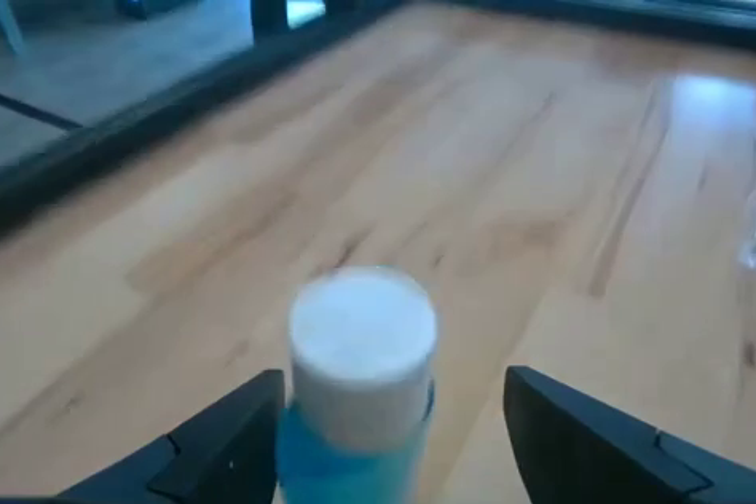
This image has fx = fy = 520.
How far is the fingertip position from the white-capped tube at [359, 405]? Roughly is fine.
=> 4 cm
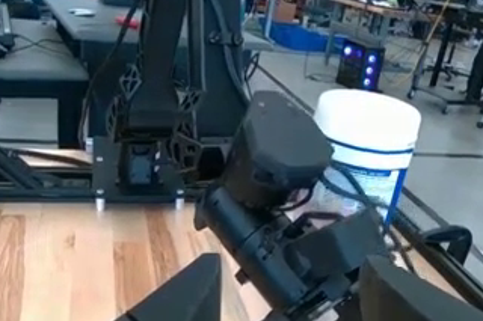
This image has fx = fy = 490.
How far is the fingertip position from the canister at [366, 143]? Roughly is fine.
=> 38 cm
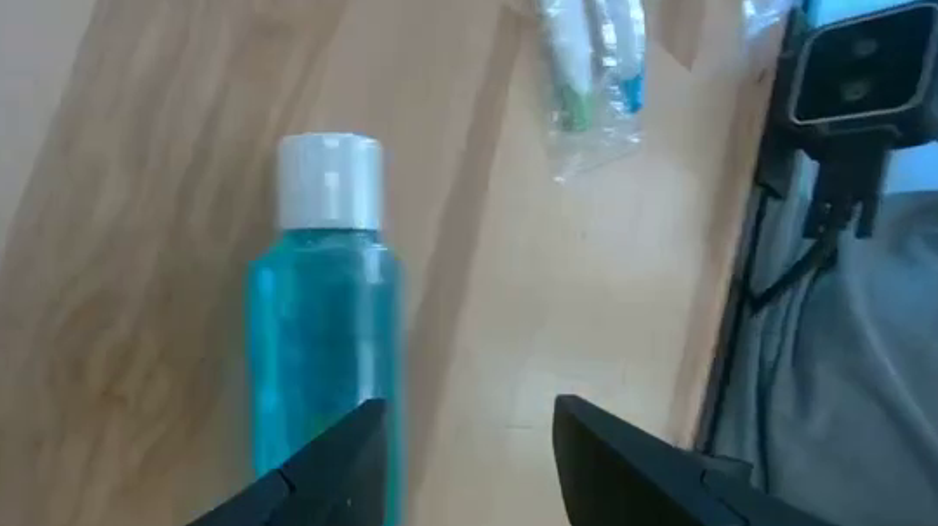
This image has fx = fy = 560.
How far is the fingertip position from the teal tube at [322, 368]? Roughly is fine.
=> 3 cm
